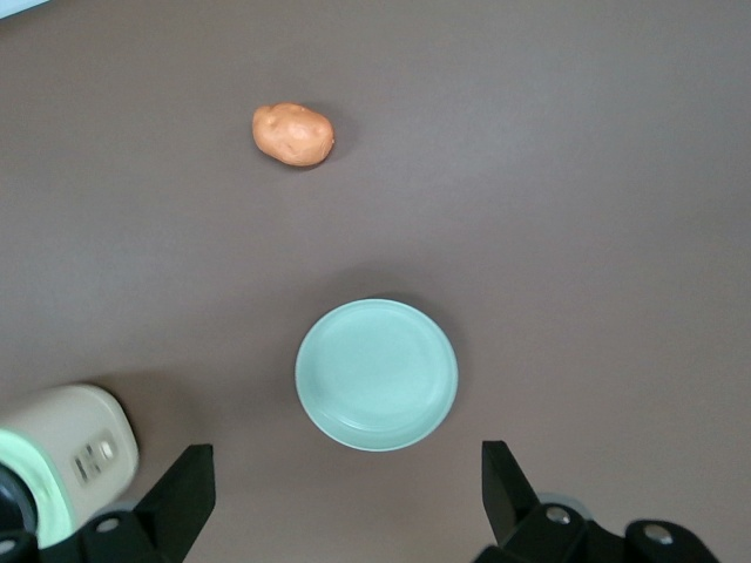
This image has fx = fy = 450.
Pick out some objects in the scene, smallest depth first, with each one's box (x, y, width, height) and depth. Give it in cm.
light blue object: [0, 428, 75, 121]; 45.2 cm
brown potato: [252, 102, 82, 65]; 48.8 cm
light blue object: [296, 299, 162, 153]; 58.1 cm

